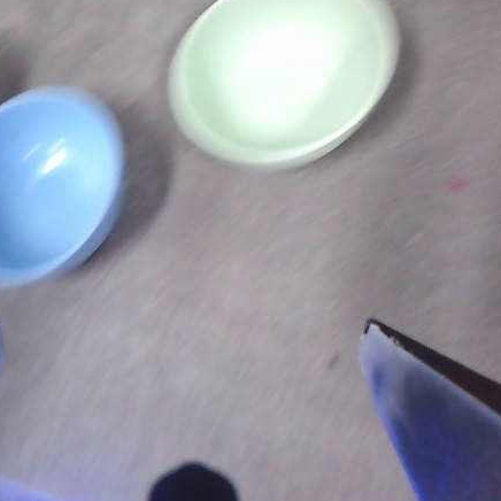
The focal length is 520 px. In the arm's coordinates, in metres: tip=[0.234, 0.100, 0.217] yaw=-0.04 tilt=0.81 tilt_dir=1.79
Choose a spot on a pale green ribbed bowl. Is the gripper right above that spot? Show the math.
Pale green ribbed bowl: at (285, 68)
Spot straight below the gripper: (268, 402)
Error right in the image ≈ 0.028 m
Error up in the image ≈ 0.236 m
Image right, in the arm's axes = (cos(yaw), sin(yaw)) = (cos(-0.04), sin(-0.04)) = (0.999, -0.040)
Image up, in the arm's axes = (-sin(yaw), cos(yaw)) = (0.040, 0.999)
Move = error right × image right + error up × image up = 0.028 × (0.999, -0.040) + 0.236 × (0.040, 0.999) = (0.037, 0.235) m
Goal = tip + move = (0.234, 0.100) + (0.037, 0.235) = (0.271, 0.335) m
Distance to move = √(0.037² + 0.235²) = 0.238 m
Lined up (within 0.02 m)? 0.238 ≥ 0.02, so no
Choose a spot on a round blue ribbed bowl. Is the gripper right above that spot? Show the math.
Round blue ribbed bowl: at (30, 184)
Spot straight below the gripper: (268, 402)
Error right in the image ≈ -0.181 m
Error up in the image ≈ 0.169 m
Image right, in the arm's axes = (cos(yaw), sin(yaw)) = (cos(-0.04), sin(-0.04)) = (0.999, -0.040)
Image up, in the arm's axes = (-sin(yaw), cos(yaw)) = (0.040, 0.999)
Move = error right × image right + error up × image up = -0.181 × (0.999, -0.040) + 0.169 × (0.040, 0.999) = (-0.174, 0.176) m
Goal = tip + move = (0.234, 0.100) + (-0.174, 0.176) = (0.060, 0.276) m
Distance to move = √((-0.174)² + 0.176²) = 0.247 m
Lined up (within 0.02 m)? 0.247 ≥ 0.02, so no
